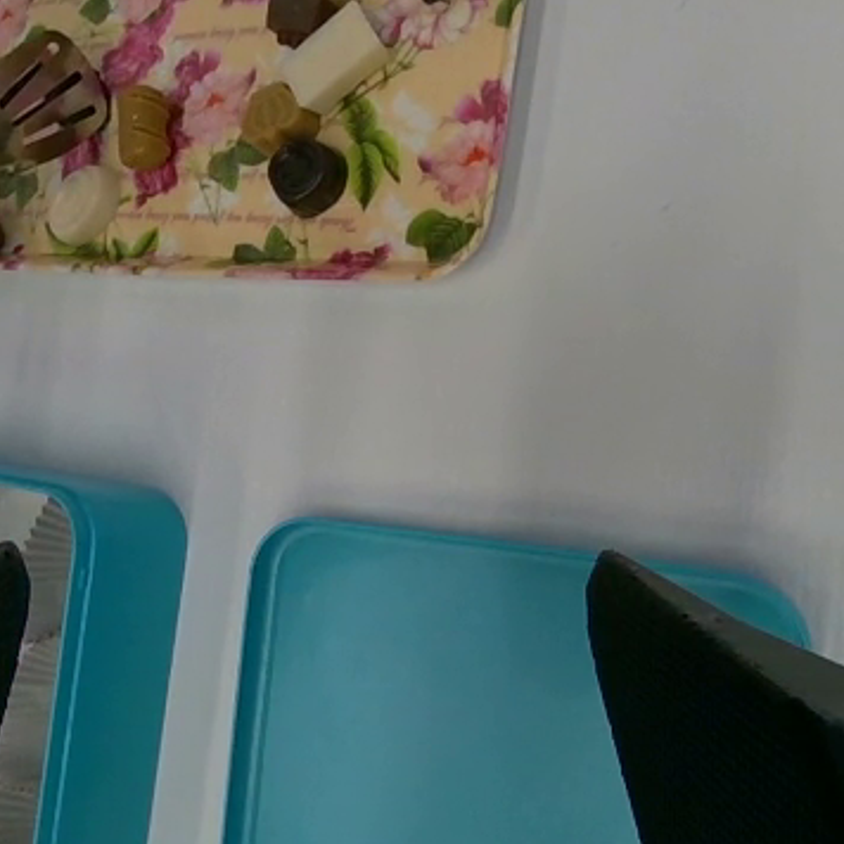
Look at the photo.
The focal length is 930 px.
Does the dark chocolate seen at <299, 10> sit sideways between the tan candy seen at <141, 105> and the image's right edge?
A. yes
B. no
Answer: A
If the picture loses rows of pixels from its top, does the dark chocolate seen at <299, 10> outlast the dark brown candy seen at <309, 174>?
A. yes
B. no
Answer: B
Once the picture is rotated 180 degrees, which would have the larger top-origin y pixel value, the dark chocolate seen at <299, 10> or the dark brown candy seen at <309, 174>?
A. the dark brown candy
B. the dark chocolate
Answer: B
To shift a zoomed-in viewing window from the dark brown candy seen at <309, 174> over to the tan candy seen at <141, 105>, would the window move left or right?
A. left
B. right
Answer: A
